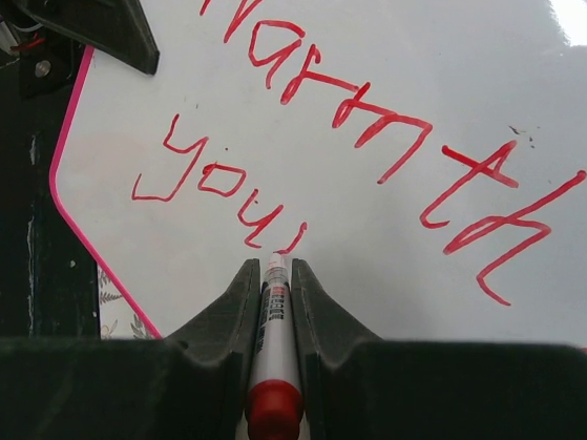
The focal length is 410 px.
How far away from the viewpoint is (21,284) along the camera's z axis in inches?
14.19

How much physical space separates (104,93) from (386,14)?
165mm

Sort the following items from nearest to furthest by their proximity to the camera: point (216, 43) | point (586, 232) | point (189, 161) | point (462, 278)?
point (586, 232)
point (462, 278)
point (216, 43)
point (189, 161)

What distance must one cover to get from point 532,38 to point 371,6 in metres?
0.06

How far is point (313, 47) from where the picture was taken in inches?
6.47

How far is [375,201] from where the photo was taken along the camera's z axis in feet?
0.55

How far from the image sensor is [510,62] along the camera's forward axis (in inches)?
5.27

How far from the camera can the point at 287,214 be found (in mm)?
190

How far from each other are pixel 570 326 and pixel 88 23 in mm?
252

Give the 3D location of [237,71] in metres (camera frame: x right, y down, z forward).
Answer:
(-0.025, -0.067, 0.185)

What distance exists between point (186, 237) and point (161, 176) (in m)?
0.04

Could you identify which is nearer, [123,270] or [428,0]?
[428,0]

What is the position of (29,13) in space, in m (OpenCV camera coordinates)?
(-0.140, -0.110, 0.212)

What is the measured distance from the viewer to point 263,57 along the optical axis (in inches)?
6.96

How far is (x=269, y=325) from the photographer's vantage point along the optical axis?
10.2cm

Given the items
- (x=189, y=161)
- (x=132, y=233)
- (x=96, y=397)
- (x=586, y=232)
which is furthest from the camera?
(x=132, y=233)

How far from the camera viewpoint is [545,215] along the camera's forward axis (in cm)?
13.8

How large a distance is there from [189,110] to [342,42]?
3.40 inches

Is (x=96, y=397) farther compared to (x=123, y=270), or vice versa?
(x=123, y=270)

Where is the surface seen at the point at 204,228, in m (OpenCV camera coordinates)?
(-0.048, 0.004, 0.219)

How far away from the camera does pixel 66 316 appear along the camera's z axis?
1.121 ft

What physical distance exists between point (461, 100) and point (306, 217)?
0.08 m

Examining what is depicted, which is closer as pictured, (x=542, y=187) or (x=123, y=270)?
(x=542, y=187)
